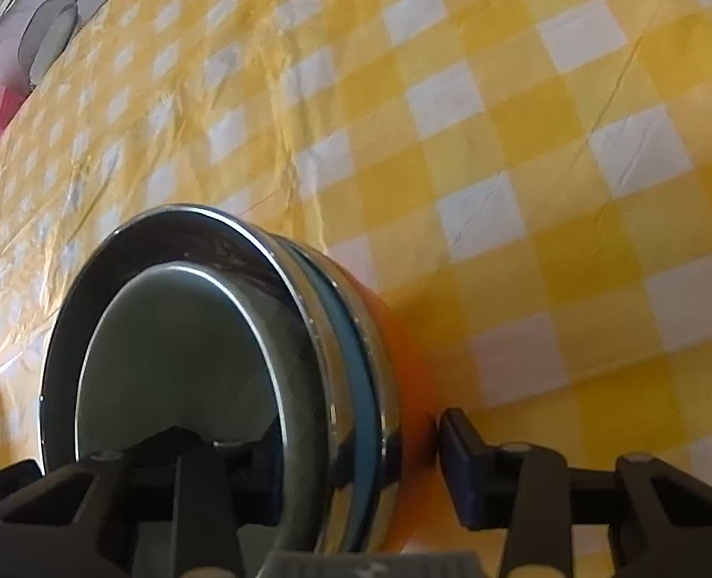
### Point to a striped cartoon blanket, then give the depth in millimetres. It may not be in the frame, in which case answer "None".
None

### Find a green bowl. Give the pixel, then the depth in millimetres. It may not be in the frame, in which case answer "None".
[189, 354], 155 mm

